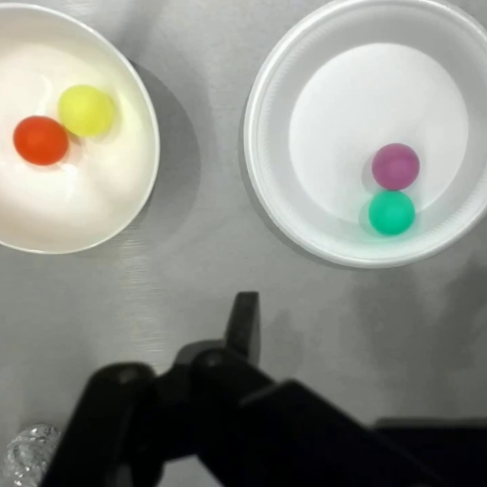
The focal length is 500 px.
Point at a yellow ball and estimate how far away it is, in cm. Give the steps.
Location: (86, 109)
Edge pixels: (86, 85), (86, 136)
Size in pixels = 136 - 85 = 51 px
Real size ≈ 3.9 cm
Depth = focal length * real size / size in pixels = 500 * 3.9 / 51 = 38.2 cm
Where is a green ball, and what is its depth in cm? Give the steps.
Location: (390, 208)
Edge pixels: (368, 213), (414, 213)
Size in pixels = 414 - 368 = 46 px
Real size ≈ 3.8 cm
Depth = focal length * real size / size in pixels = 500 * 3.8 / 46 = 41.3 cm
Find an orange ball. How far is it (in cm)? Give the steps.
Location: (41, 143)
Edge pixels: (36, 163), (44, 116)
Size in pixels = sqrt((44 - 36)^2 + (163 - 116)^2) = 48 px
Real size ≈ 3.8 cm
Depth = focal length * real size / size in pixels = 500 * 3.8 / 48 = 39.6 cm
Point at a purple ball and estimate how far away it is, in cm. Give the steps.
Location: (393, 164)
Edge pixels: (374, 177), (416, 156)
Size in pixels = sqrt((416 - 374)^2 + (177 - 156)^2) = 47 px
Real size ≈ 3.8 cm
Depth = focal length * real size / size in pixels = 500 * 3.8 / 47 = 40.4 cm
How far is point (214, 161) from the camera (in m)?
0.44
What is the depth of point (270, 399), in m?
0.09
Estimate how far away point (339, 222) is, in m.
0.45
